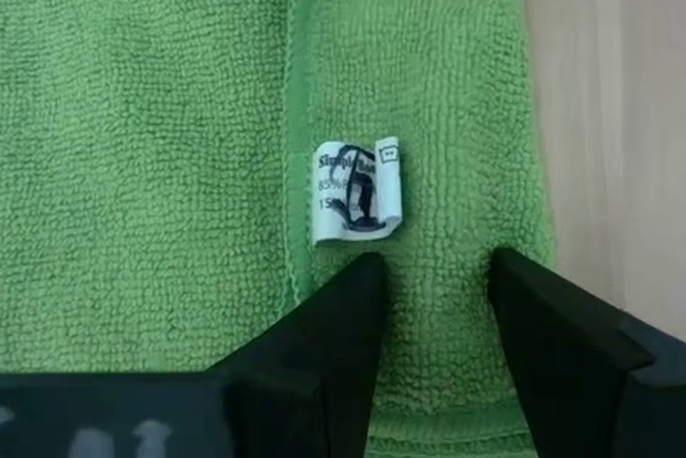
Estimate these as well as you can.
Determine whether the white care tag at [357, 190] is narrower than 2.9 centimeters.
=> yes
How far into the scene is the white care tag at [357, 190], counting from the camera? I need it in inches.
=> approximately 4 inches
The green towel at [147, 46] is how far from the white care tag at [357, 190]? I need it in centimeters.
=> approximately 6 centimeters
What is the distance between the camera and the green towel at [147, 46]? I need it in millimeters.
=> approximately 119 millimeters
